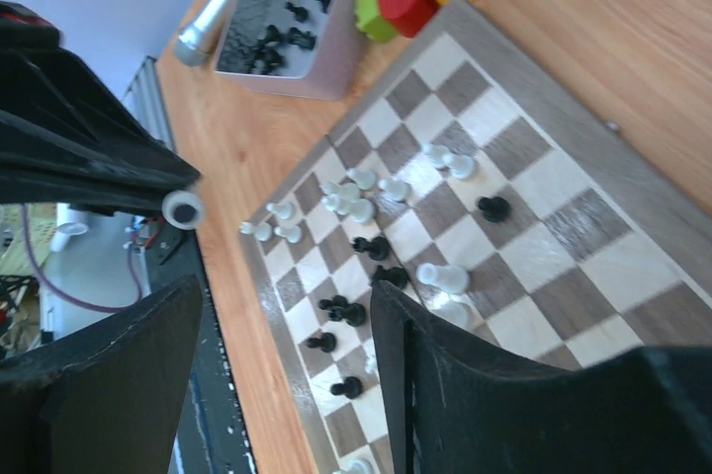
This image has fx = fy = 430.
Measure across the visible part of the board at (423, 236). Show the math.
Real size: about 29.6 cm
Endpoints: (260, 299), (636, 155)
Size in the image = sqrt((636 - 260)^2 + (299 - 155)^2) = 403 px
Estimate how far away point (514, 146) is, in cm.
25.9
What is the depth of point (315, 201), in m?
0.370
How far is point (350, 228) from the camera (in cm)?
33.8
